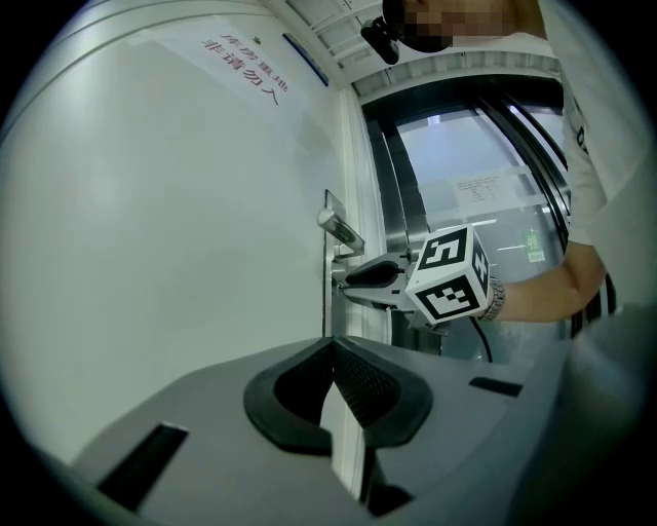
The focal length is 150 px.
What's the camera depth reading for point (316,329)? 22.6 centimetres
depth of point (376,301) 20.2 centimetres
Depth estimate for point (457,352), please. 47.4 centimetres
Please report the distance between the lens and point (410,215). 69.6 centimetres
Distance of point (326,264) from the lens? 26.7 centimetres
I'd like the distance from the camera to point (341,226). 19.1 centimetres
